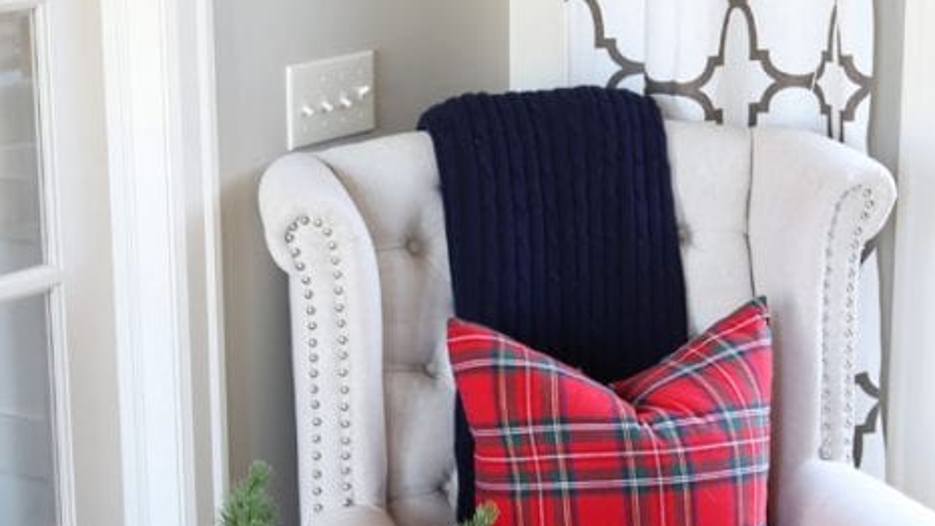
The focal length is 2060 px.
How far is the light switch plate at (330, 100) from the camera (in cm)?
271.9
